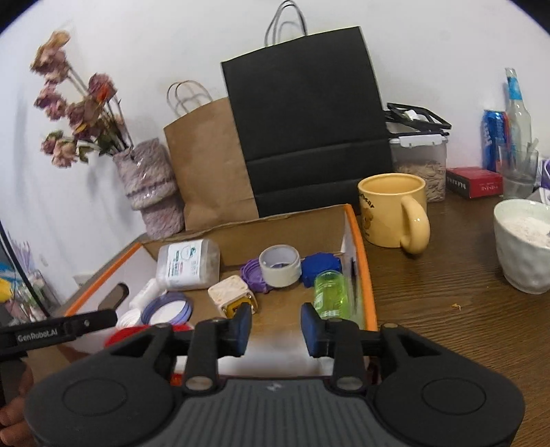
The z-distance from the camera to the yellow mug at pixel [393, 209] is 11.3 inches.
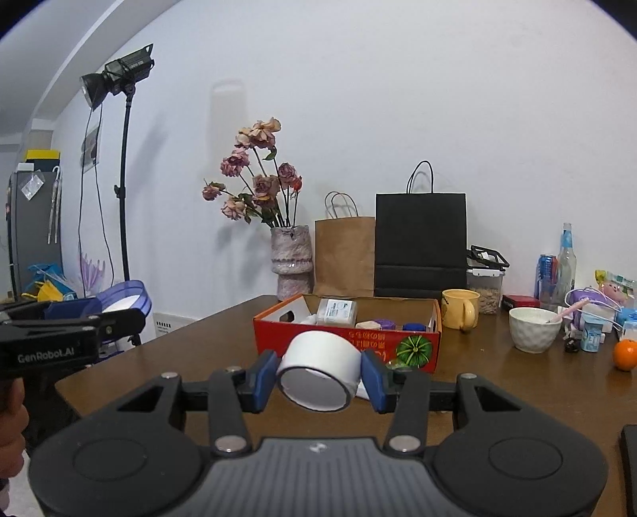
The z-distance from the camera to pixel [127, 200] is 54.7 inches.
